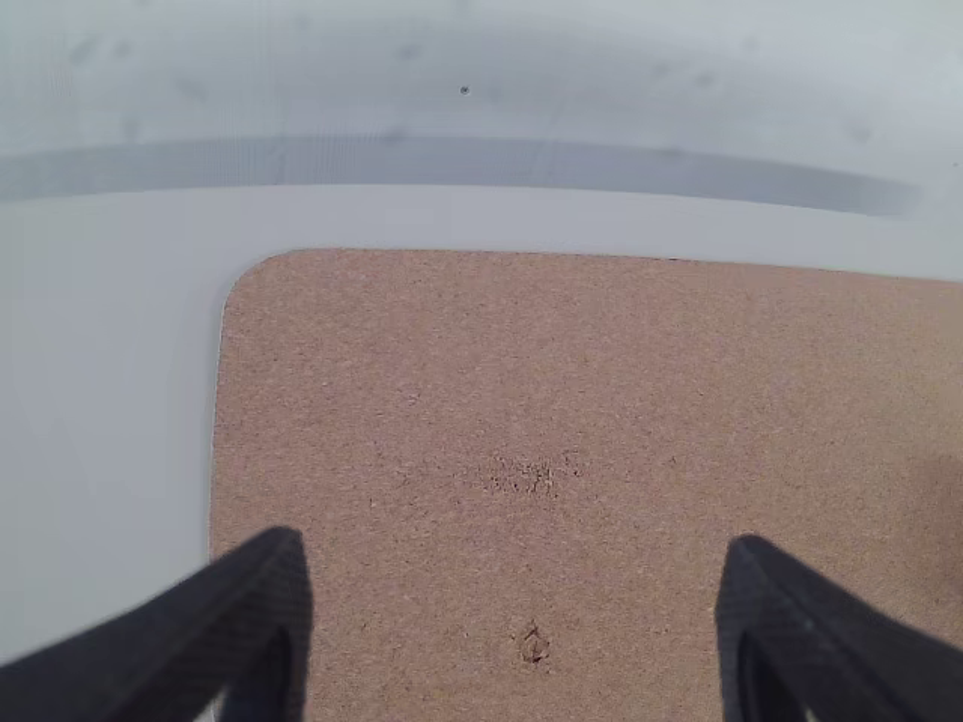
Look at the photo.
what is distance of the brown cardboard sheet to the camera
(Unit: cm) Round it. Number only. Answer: 33
